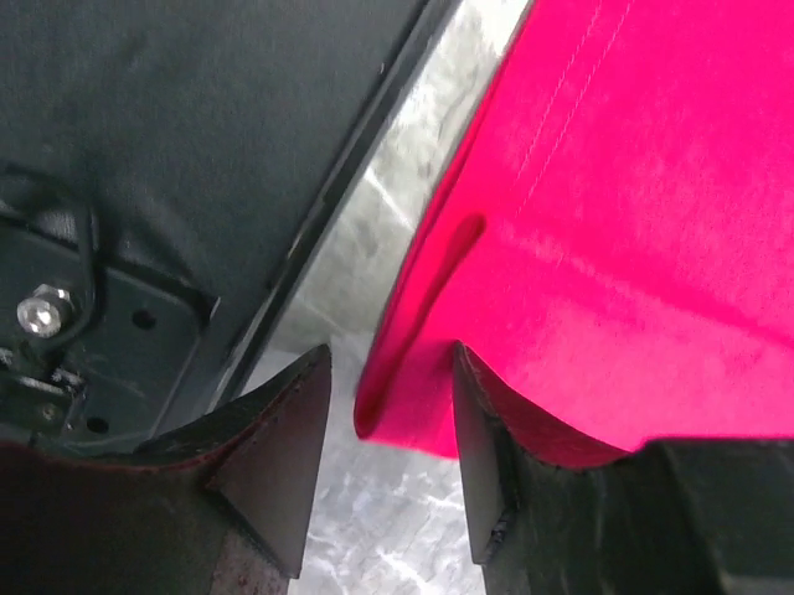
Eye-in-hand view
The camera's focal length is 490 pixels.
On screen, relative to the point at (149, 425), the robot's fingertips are higher.
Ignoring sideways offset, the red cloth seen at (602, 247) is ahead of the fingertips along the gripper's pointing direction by 0.021 metres.
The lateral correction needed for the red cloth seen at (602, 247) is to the right.
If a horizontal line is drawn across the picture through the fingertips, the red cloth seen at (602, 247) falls above it.
